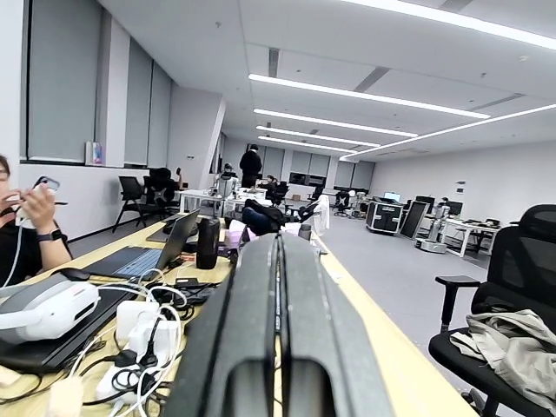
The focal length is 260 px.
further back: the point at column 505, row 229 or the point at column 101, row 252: The point at column 505, row 229.
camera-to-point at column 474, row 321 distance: 4.2 feet.
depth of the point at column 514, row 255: 4.3 feet.
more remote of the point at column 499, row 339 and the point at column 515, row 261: The point at column 515, row 261.
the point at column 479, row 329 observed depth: 4.1 feet.
